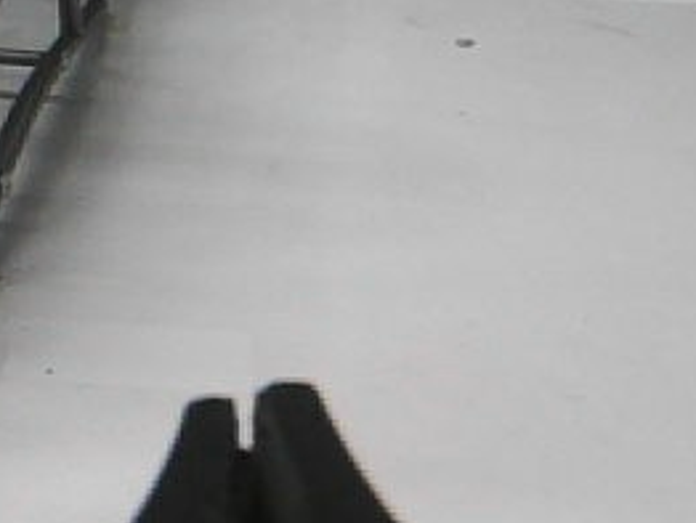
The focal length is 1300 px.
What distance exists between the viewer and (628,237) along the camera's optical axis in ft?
1.58

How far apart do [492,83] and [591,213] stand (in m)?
0.11

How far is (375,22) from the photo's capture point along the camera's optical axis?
62.1 cm

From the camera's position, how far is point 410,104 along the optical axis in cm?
55.6

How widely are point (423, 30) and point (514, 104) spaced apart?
0.260ft

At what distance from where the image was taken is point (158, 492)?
9.5 cm

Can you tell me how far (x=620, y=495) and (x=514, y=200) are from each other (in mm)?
152

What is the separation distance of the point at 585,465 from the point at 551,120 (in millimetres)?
206

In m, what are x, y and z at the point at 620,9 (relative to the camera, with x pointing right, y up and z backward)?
(0.134, 0.125, -0.651)

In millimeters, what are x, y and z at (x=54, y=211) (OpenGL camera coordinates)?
(-106, 18, -469)

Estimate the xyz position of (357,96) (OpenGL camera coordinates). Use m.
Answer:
(0.004, 0.071, -0.559)

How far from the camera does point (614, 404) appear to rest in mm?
406

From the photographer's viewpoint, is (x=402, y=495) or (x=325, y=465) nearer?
(x=325, y=465)

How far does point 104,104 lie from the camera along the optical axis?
53.7 centimetres

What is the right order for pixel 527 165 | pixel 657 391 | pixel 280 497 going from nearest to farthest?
1. pixel 280 497
2. pixel 657 391
3. pixel 527 165

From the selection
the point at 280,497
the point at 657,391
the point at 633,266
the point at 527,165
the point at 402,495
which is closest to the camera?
the point at 280,497

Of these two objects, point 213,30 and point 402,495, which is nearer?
point 402,495

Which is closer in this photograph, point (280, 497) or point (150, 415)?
point (280, 497)

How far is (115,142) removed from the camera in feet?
1.69

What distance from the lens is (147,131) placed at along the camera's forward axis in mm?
521

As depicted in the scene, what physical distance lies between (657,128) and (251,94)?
17.0 cm

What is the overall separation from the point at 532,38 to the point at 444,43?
1.71 inches

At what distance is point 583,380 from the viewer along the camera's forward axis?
413 millimetres
